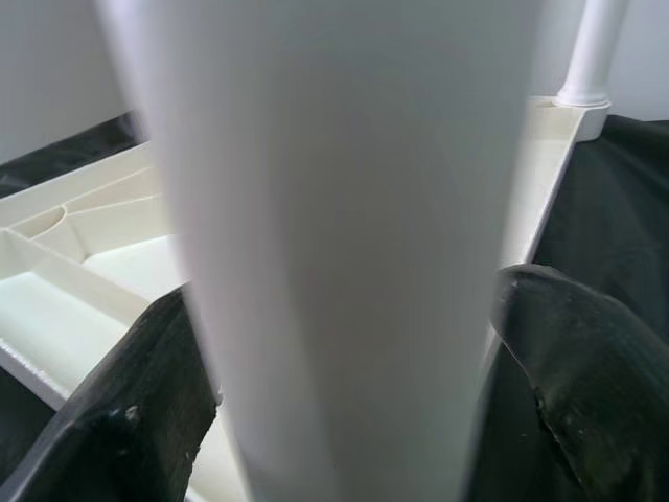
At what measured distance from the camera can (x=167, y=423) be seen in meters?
0.066

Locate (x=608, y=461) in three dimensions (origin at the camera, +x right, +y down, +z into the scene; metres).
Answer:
(0.040, 0.032, 0.062)

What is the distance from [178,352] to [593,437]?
0.067 metres

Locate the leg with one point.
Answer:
(335,209)

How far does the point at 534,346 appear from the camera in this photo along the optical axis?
0.079m

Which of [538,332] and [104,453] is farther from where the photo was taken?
[538,332]

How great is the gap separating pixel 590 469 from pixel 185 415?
0.065m

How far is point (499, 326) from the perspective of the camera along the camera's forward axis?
94 millimetres

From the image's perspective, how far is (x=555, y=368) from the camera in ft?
0.242

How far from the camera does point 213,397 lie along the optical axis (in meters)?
0.075

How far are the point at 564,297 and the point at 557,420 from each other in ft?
0.071

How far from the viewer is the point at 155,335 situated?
0.222 ft

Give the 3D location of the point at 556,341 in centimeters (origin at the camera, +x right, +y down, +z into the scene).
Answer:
(3.8, 1.7, 7.3)

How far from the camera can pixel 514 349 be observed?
8.8cm

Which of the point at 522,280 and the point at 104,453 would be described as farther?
the point at 522,280

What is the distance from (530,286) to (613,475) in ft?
0.113

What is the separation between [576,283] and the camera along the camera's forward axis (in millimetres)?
81
